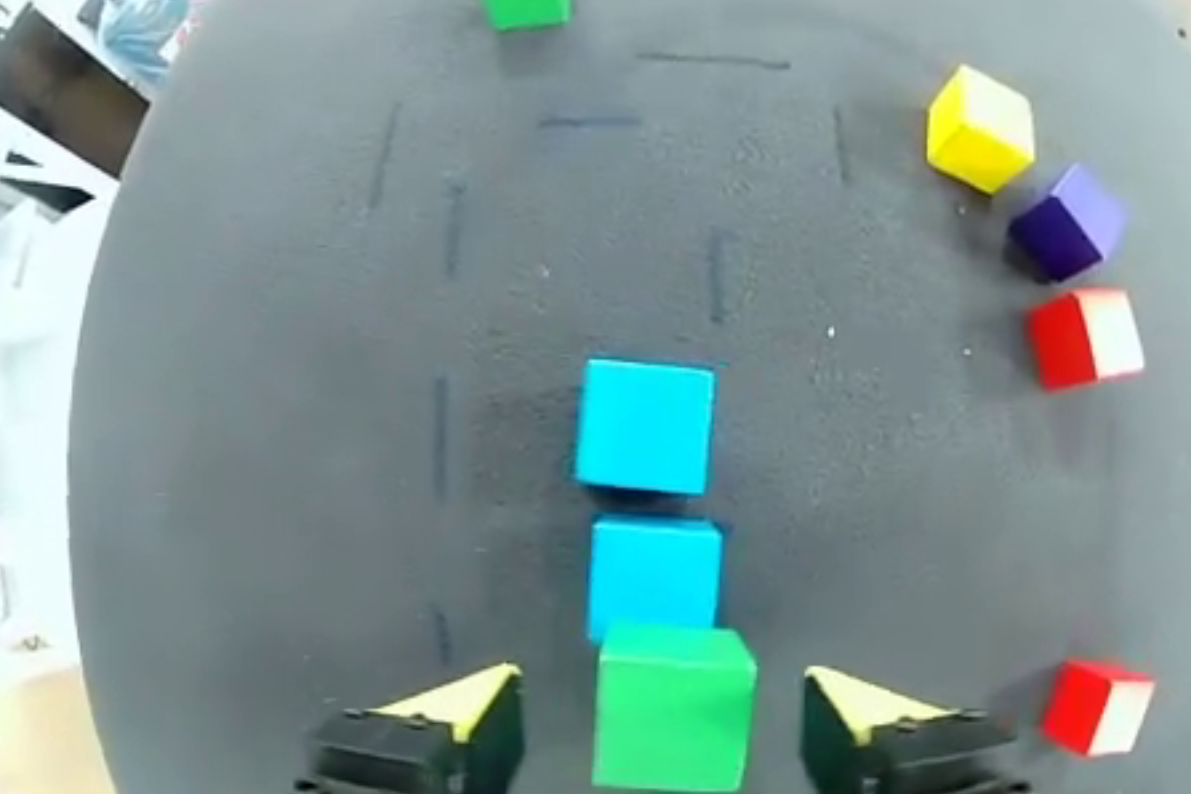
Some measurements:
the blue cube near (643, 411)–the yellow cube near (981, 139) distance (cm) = 14.8
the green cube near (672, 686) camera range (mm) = 103
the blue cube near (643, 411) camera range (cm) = 13.3
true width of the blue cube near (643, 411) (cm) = 3.0
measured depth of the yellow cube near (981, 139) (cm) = 14.3
